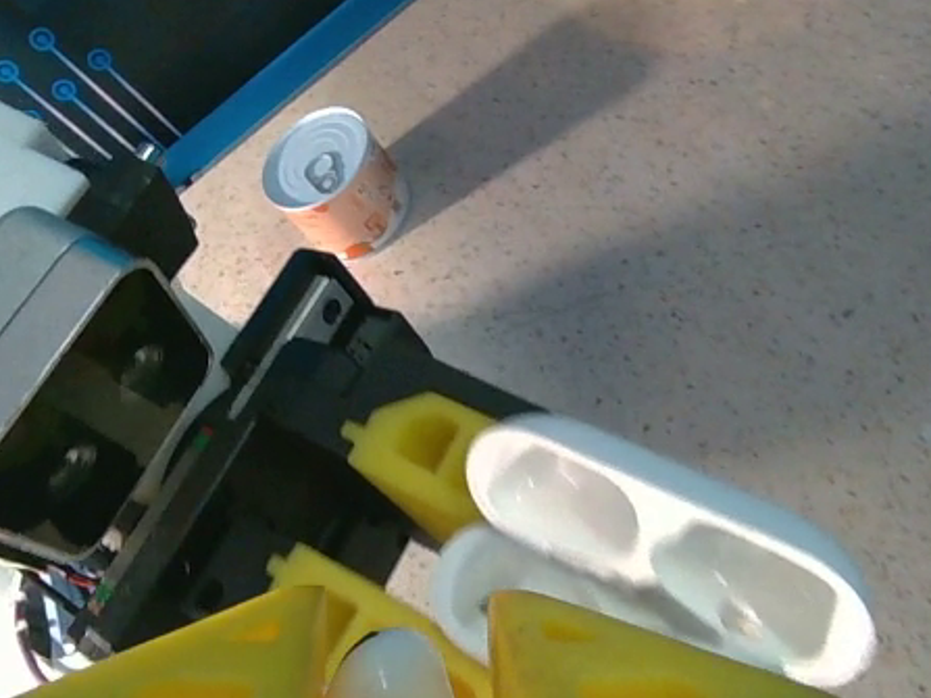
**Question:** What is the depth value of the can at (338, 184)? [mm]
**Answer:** Around 482 mm.

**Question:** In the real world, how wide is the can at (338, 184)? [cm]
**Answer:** 9.2 cm

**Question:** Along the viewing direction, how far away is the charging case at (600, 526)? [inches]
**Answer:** Around 4.8 in.

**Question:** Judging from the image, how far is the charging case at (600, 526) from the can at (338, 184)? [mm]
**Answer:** Straight line: 383 mm.

